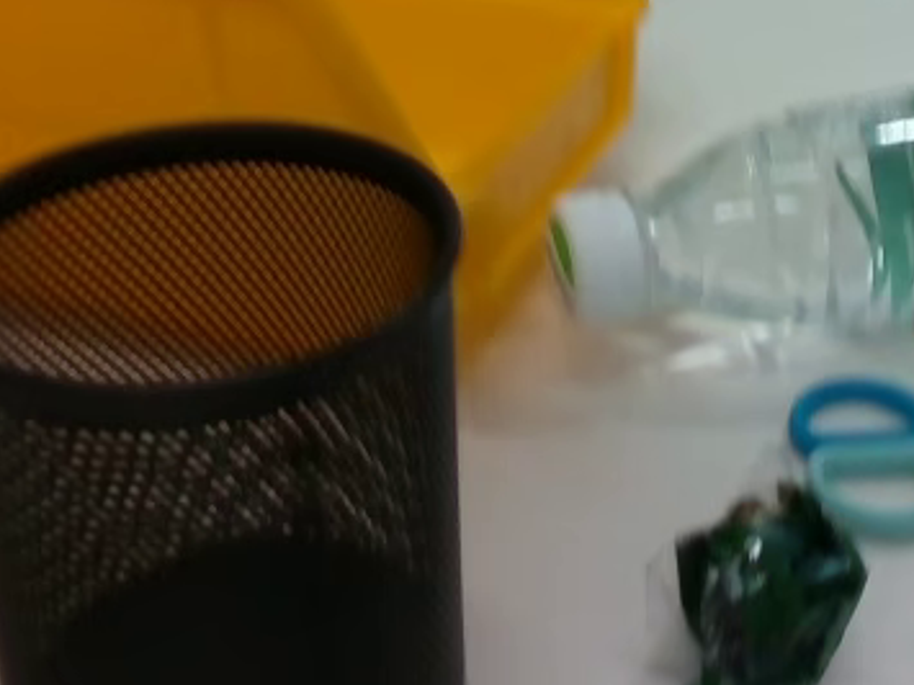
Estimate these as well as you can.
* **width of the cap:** 1.0 inches
